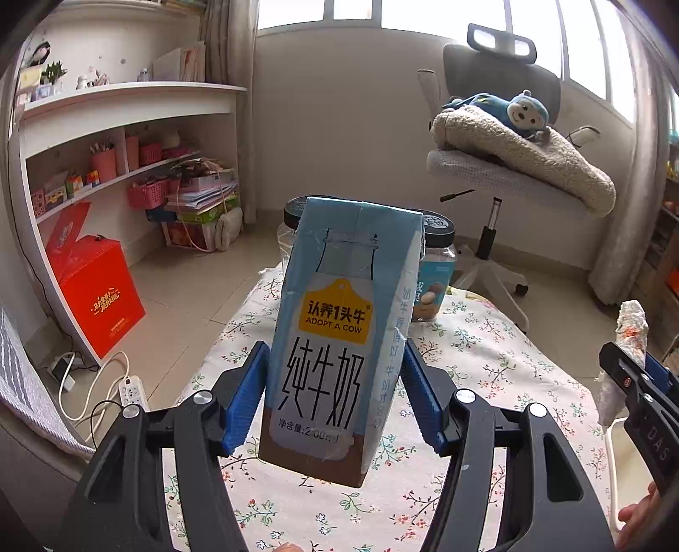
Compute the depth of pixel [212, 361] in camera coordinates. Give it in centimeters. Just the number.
31.8
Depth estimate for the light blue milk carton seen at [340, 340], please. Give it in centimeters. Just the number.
9.4
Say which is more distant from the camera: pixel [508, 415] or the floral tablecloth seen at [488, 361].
floral tablecloth seen at [488, 361]
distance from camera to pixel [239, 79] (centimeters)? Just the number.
86.8
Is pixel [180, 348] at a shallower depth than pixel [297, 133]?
Yep.
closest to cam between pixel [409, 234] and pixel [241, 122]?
pixel [409, 234]
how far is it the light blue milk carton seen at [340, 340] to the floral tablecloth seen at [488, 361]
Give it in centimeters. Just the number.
34.0
